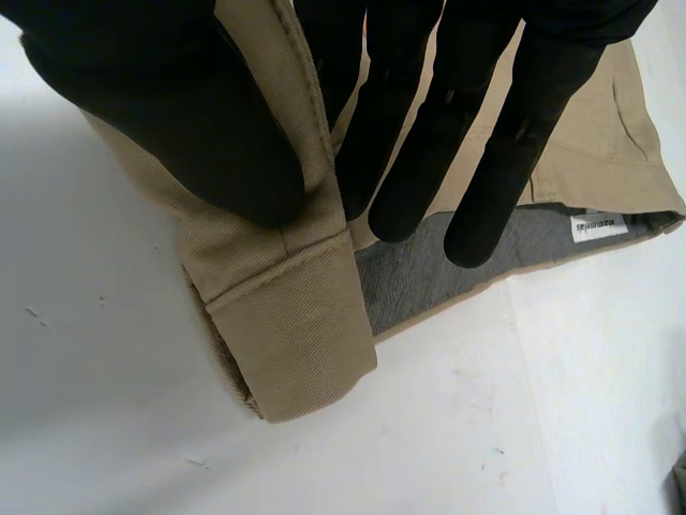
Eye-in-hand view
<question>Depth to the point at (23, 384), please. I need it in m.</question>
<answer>0.109 m</answer>
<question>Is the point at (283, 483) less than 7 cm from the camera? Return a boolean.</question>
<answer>false</answer>
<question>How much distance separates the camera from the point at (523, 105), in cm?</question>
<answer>11.4 cm</answer>
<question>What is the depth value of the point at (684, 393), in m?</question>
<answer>0.310 m</answer>
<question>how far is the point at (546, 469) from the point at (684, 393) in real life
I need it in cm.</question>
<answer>17.9 cm</answer>
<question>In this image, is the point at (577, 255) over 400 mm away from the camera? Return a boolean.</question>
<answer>false</answer>
